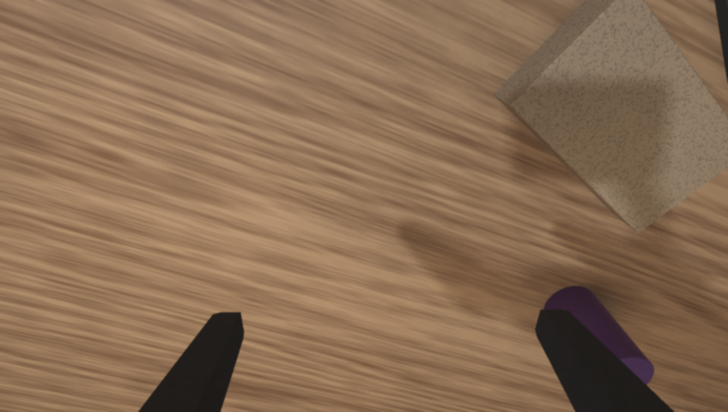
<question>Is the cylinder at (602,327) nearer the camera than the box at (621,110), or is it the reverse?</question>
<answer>It looks like the box is nearer.</answer>
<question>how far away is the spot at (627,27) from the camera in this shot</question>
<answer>It's about 17.5 centimetres away.</answer>
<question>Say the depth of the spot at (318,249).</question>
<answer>It's 25.8 centimetres away.</answer>
